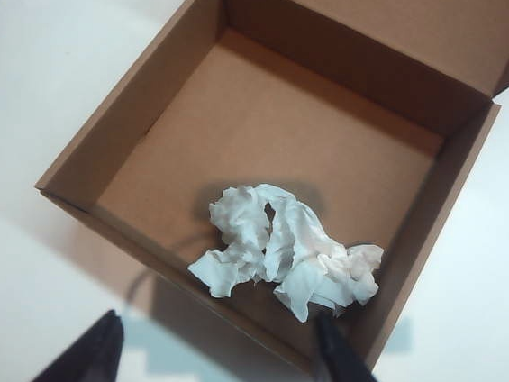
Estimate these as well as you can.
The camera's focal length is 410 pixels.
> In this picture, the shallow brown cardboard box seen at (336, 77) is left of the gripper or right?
I'd say right.
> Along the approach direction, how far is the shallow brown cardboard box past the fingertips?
Something like 237 mm.
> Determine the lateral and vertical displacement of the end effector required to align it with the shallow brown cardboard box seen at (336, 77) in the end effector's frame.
Move 64 mm to the right and 22 mm down.
